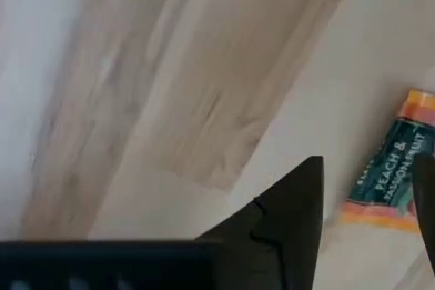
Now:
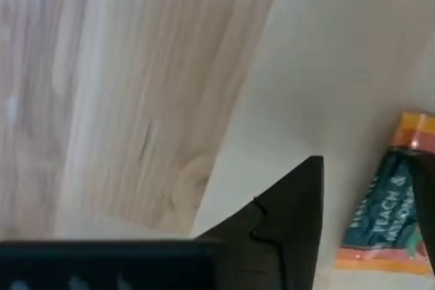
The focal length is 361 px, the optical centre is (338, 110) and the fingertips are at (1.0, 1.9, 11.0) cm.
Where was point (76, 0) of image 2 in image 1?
out of view
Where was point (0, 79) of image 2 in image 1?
[103, 41]
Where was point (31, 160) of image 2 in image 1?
[110, 114]
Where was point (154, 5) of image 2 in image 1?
out of view
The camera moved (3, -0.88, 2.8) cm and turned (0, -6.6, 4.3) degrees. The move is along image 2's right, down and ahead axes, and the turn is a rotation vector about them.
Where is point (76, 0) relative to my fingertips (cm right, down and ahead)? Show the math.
In image 1: out of view, so can't triangulate
Depth by eye ≈ 9.4 cm
Right of the camera = (x - centre x) · depth / focal length = (76 - 338) · 9.4 / 361 = -6.8 cm
Down from the camera = (y - centre y) · depth / focal length = (0 - 110) · 9.4 / 361 = -2.9 cm
Offset = (right, down, depth) - fingertips = (-6.8, -2.9, 9.4) - (1.0, 1.9, 11.0) = (-7.8, -4.8, -1.6) cm
If I closed now, would that point be between the fingertips? no
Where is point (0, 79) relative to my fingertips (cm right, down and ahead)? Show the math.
In image 1: (103, 41)
Lens distortion: small
Corrected for the turn = (103, 41) rotated by (0, 6.6, -4.3) degrees = (154, 61)
Parallax in x = 154 - 0 = 154 px
Pixels from centre = 154 - 338 = -184 px
Depth = (focal length · move right - pixels from centre · move ahead) / parallax = (361 · 3 - (-184) · 2.8) / 154 = (1083 - (-515.2)) / 154 = 1598.2 / 154 = 10.4 cm
Right of the camera ≈ -9.9 cm
Down from the camera ≈ -0.9 cm
Offset = (right, down, depth) - fingertips = (-9.9, -0.9, 10.4) - (1.0, 1.9, 11.0) = (-10.9, -2.8, -0.6) cm
If I closed now, would that point be between the fingertips? no
